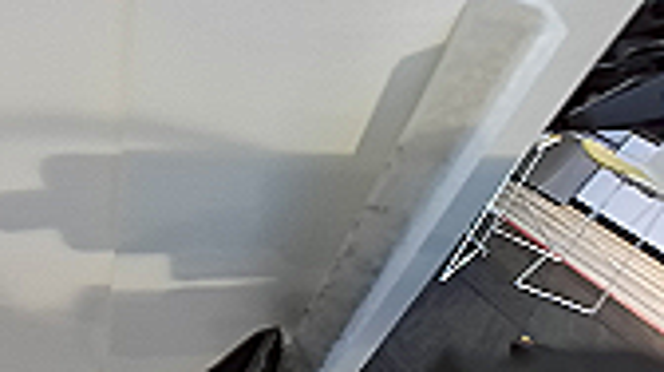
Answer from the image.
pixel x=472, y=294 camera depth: 178 cm
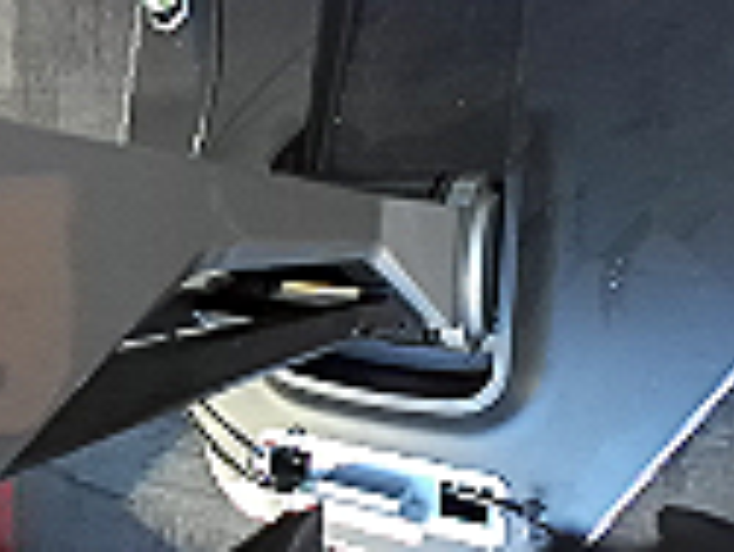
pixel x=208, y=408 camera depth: 50 cm
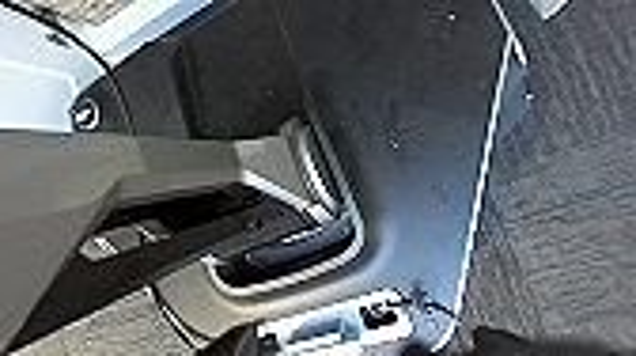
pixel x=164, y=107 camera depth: 51 cm
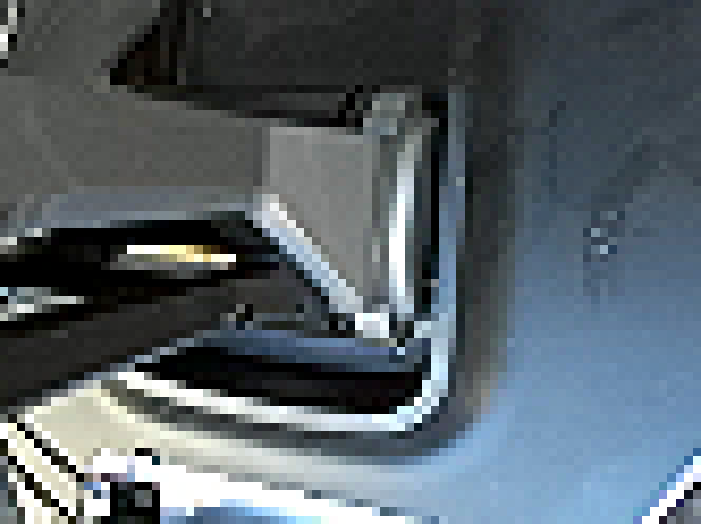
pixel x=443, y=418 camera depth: 40 cm
